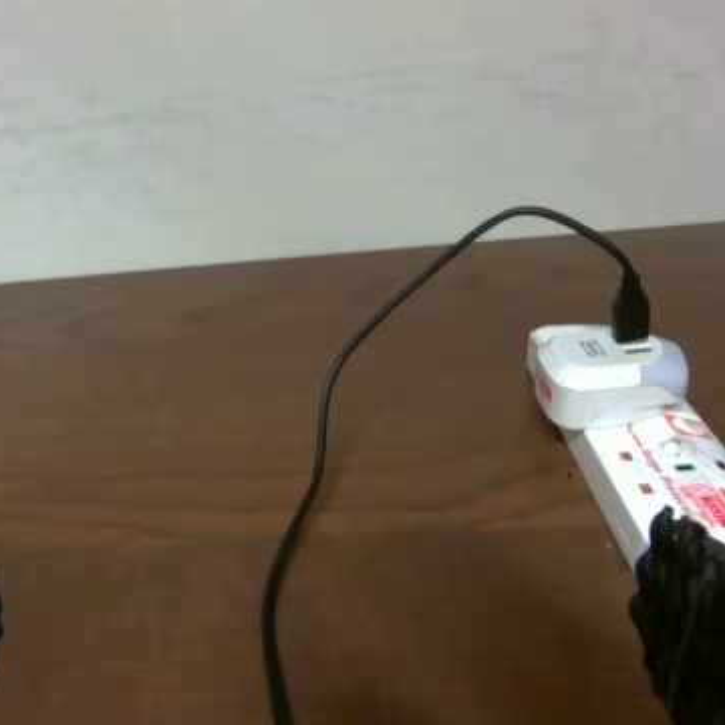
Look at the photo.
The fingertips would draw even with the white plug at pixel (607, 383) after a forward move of 213 mm.
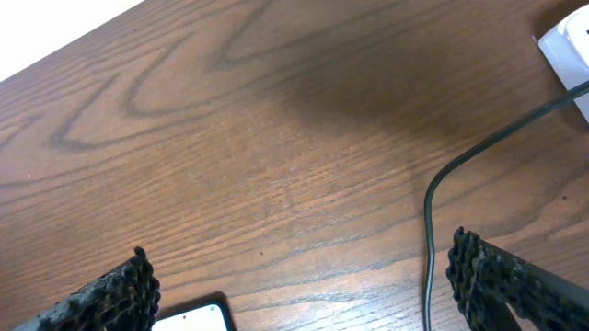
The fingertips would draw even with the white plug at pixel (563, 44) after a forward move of 152 mm.
